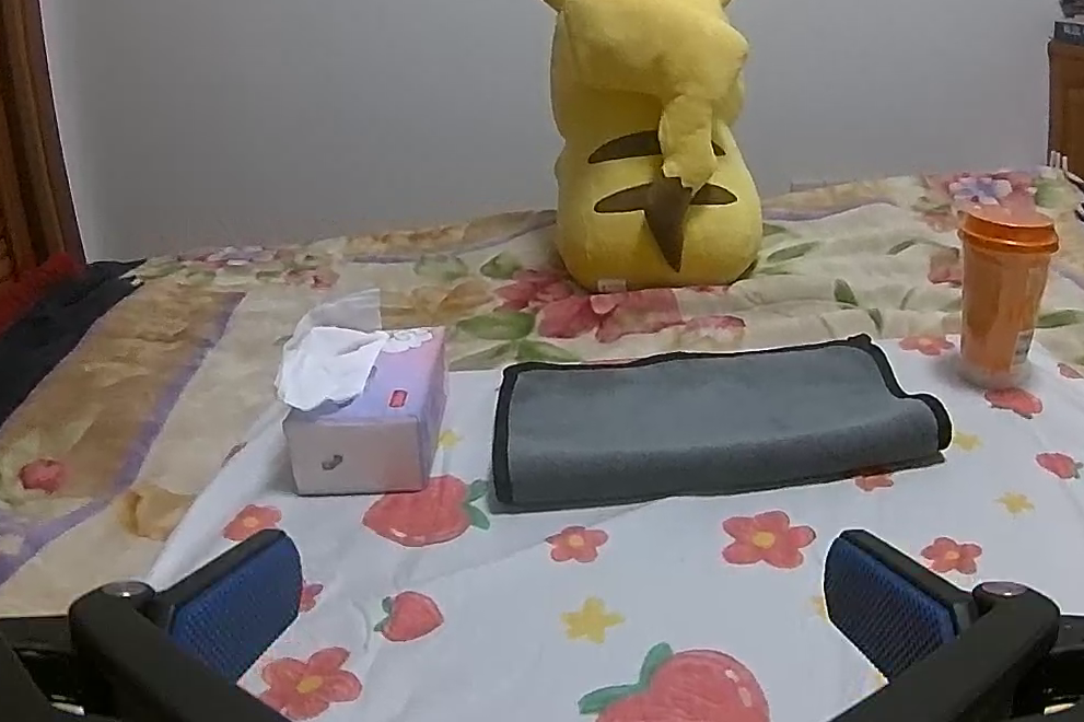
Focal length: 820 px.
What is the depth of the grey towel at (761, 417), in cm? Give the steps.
Real size ≈ 30.0 cm
Edge pixels: (493, 440), (940, 403)
Size in the image = √((940 - 493)² + (440 - 403)²) = 449 px
Distance = focal length × real size / size in the image = 820 × 30.0 / 449 = 54.8 cm
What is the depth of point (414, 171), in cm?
183.0
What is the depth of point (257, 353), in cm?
77.8
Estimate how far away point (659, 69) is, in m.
0.788
